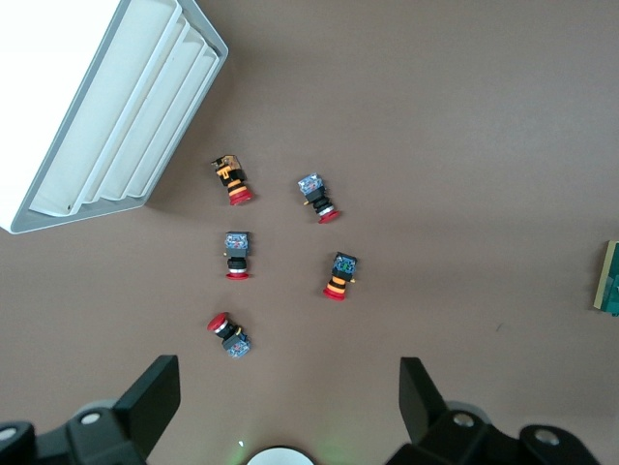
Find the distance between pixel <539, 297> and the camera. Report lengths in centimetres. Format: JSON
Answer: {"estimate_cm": 65.3}
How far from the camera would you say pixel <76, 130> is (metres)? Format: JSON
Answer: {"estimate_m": 0.367}
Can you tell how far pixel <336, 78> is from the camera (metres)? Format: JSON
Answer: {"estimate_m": 0.586}
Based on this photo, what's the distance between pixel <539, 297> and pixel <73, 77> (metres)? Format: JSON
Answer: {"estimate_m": 0.733}
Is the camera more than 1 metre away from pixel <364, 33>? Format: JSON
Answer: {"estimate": false}
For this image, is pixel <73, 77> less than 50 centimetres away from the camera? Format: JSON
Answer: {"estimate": true}
